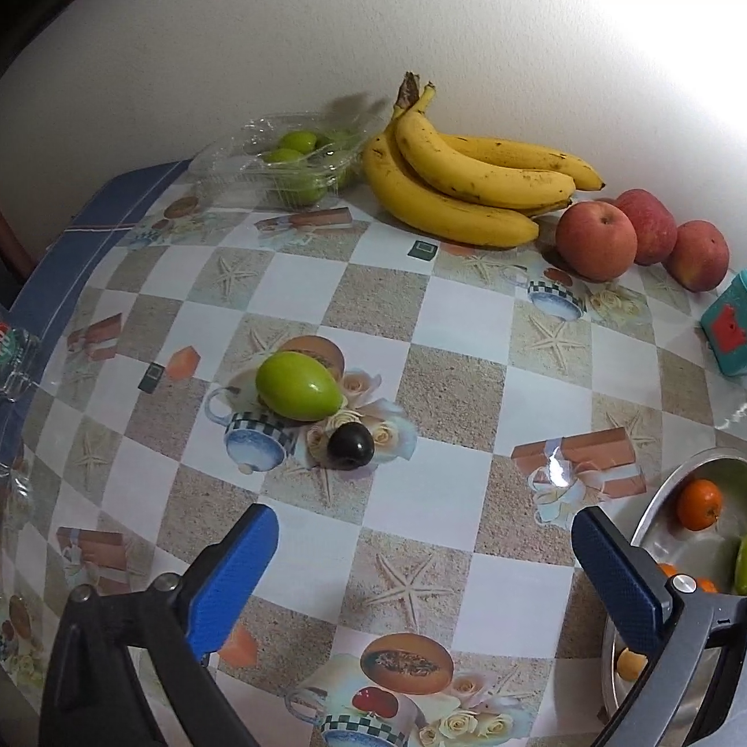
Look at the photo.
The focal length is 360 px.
For a robot that picked up the steel bowl at 677,544, which way would it carry it to reach the dark fruit at 350,448, left or right in the frame?

Left

Destination is the small green fruit at 295,140. Moving the steel bowl at 677,544 there: closer to the camera or farther from the camera?

Farther

relative to the small green fruit at 295,140, is the steel bowl at 677,544 left or right in the picture?

Right

Down or up in the picture: which way must the dark fruit at 350,448 go to end up at the small green fruit at 295,140?

Up

Judging by depth from the camera, is the dark fruit at 350,448 farther or closer than the small green fruit at 295,140?

Closer

Quick one: the dark fruit at 350,448 wider than 0.04 metres? Yes or no?

No

Does the small green fruit at 295,140 need to move down or up in the image so that it reaches the steel bowl at 677,544?

Down

